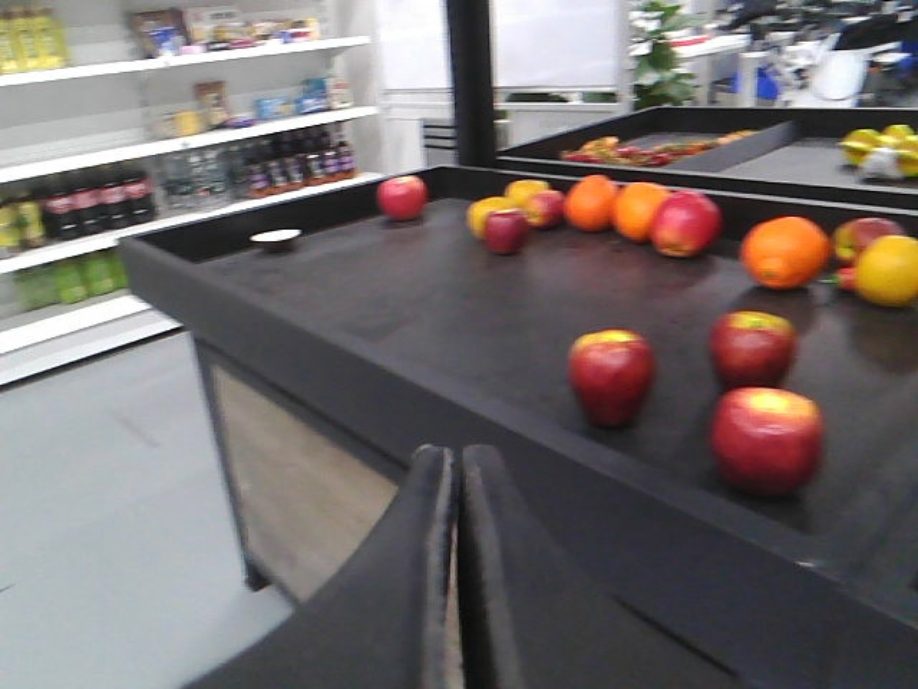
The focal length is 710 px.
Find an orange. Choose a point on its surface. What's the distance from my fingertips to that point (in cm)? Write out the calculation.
Where the fingertips would meet: pixel (455, 501), depth ≈ 12.0 cm
Orange: pixel (785, 250), depth ≈ 87.1 cm
Forward = object depth - fingertip depth = 87.1 - 12.0 = 75.1 cm
Right of the fingertips ≈ 40.3 cm
Down from the fingertips ≈ -12.1 cm
Straight-line distance = sqrt(forward^2 + right^2 + down^2) = sqrt(75.1^2 + 40.3^2 + (-12.1)^2) = 86.1 cm
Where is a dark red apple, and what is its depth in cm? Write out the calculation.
Location: (399, 197)
Edge pixels: (377, 198), (426, 198)
Span in the image = 426 - 377 = 49 px
Real span ≈ 9.8 cm
Distance from the camera = focal length * real span / span in the image = 710 * 9.8 / 49 = 142.0 cm
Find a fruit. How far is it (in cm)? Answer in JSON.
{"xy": [753, 343], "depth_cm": 62.7}
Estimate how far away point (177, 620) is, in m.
1.444
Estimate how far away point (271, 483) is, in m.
1.208
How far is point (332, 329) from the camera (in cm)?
74.9
